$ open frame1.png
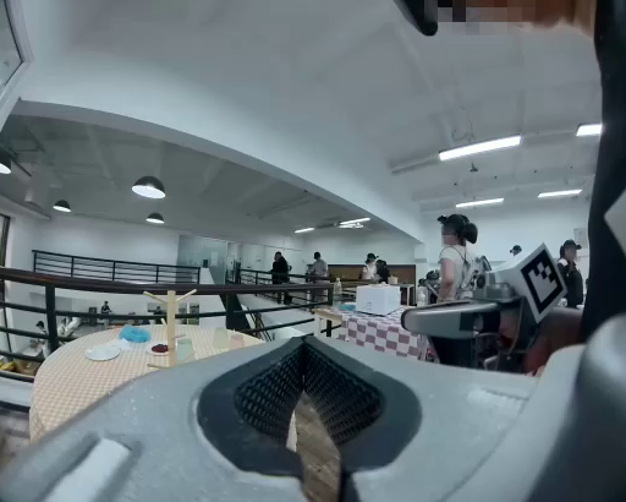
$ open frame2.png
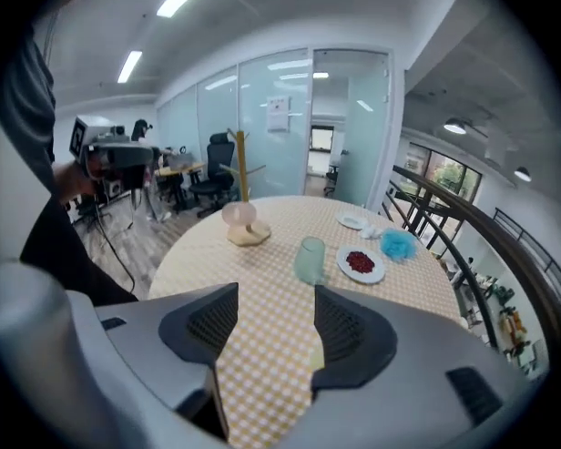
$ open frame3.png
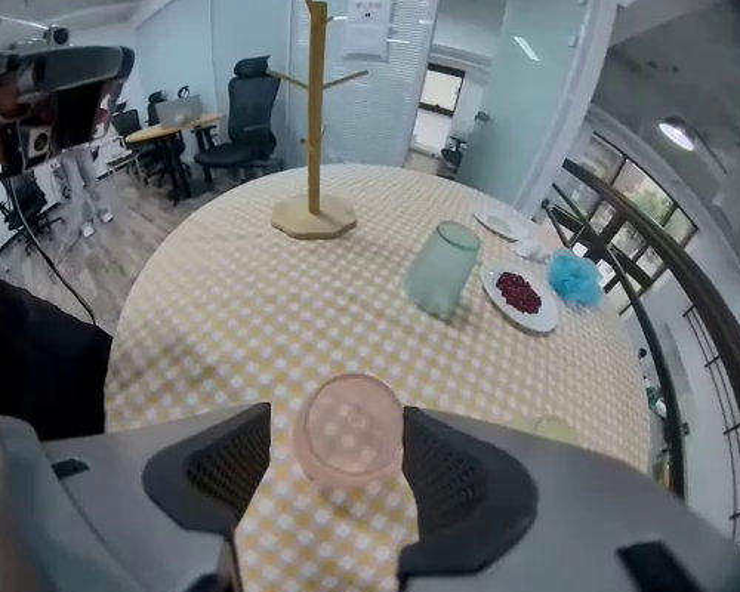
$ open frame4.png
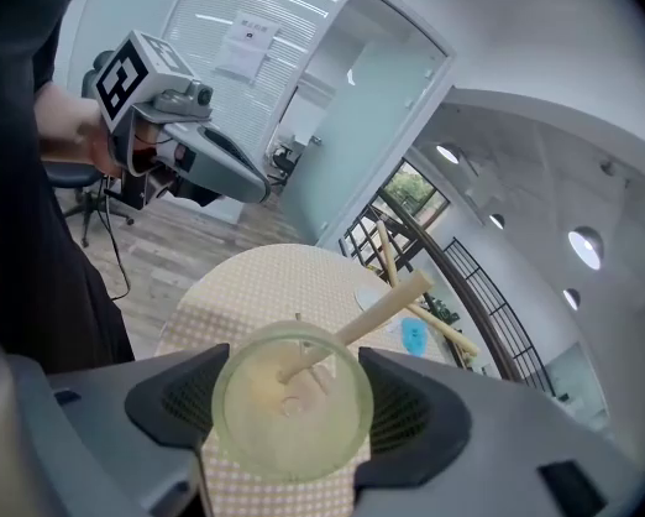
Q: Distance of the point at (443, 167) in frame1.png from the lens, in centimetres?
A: Roughly 363 cm
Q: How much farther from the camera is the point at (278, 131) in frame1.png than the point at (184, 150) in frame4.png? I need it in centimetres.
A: 165 cm
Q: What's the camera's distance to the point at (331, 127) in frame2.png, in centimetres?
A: Roughly 378 cm
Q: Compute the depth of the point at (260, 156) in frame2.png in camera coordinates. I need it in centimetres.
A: Roughly 192 cm
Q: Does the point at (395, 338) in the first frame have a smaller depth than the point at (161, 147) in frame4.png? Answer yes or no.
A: No
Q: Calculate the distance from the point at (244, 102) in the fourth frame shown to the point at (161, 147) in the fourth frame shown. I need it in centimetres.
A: Roughly 149 cm
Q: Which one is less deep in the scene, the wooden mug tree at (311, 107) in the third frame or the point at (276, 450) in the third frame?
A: The point at (276, 450) in the third frame
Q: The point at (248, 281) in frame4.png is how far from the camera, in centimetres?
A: Roughly 46 cm
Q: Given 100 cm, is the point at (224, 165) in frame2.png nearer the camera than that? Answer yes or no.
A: No
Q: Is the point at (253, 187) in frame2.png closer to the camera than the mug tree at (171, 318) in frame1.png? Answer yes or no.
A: No
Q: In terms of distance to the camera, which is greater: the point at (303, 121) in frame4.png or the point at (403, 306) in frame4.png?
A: The point at (303, 121) in frame4.png
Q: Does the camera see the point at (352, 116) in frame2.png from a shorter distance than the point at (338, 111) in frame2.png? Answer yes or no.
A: Yes
